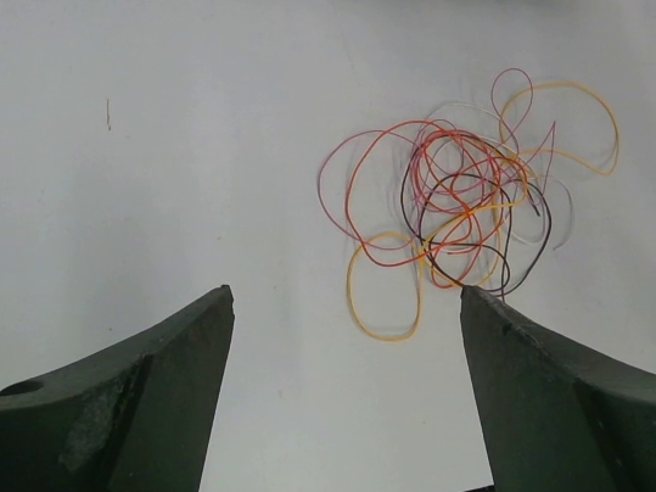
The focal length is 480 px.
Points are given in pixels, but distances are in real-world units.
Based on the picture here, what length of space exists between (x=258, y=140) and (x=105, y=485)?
0.338 m

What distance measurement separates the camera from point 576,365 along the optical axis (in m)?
0.082

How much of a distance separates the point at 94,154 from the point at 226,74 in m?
0.120

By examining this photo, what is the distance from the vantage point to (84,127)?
356 mm

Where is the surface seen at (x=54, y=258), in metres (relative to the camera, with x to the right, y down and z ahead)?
(-0.189, 0.009, 0.335)

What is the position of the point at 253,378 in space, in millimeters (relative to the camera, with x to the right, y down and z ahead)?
(-55, 97, 355)

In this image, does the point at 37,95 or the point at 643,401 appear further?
the point at 37,95

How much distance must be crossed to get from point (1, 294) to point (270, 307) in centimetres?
17.9

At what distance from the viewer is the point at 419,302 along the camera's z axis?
1.308 ft

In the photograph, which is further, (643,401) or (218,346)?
(218,346)

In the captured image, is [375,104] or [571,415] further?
[375,104]

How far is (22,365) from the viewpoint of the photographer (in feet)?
1.047

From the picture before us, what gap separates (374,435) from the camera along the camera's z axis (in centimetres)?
37.0

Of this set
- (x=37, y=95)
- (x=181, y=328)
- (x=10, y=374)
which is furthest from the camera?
(x=37, y=95)

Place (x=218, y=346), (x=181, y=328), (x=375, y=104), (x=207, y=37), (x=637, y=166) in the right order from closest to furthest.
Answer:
(x=181, y=328) → (x=218, y=346) → (x=207, y=37) → (x=375, y=104) → (x=637, y=166)

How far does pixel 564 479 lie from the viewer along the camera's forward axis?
7.7 cm

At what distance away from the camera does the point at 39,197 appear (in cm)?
34.0

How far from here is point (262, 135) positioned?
0.390 m

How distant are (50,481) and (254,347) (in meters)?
0.300

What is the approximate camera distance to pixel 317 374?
1.203ft

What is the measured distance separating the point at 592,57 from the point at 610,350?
312 mm

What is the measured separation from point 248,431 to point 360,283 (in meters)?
0.140

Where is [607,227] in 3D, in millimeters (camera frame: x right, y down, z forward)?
(283, -19, 464)
